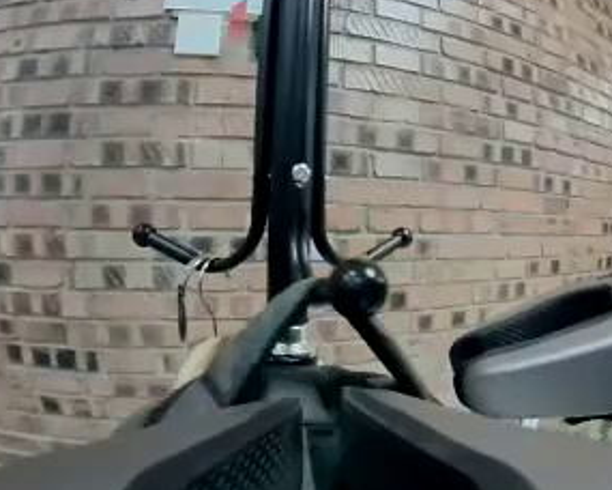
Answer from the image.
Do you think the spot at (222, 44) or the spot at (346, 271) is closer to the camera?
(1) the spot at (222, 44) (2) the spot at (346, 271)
2
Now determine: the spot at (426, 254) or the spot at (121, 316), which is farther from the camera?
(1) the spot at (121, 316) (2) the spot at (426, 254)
2
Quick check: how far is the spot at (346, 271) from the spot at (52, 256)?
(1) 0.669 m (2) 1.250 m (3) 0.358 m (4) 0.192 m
1
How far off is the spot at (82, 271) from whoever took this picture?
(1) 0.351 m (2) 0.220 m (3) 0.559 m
3
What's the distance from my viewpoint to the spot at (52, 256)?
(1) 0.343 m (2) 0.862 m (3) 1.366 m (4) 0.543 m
4
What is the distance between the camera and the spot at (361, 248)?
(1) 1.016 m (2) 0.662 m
2
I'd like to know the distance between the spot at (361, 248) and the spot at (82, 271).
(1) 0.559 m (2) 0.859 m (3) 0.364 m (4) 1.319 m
1
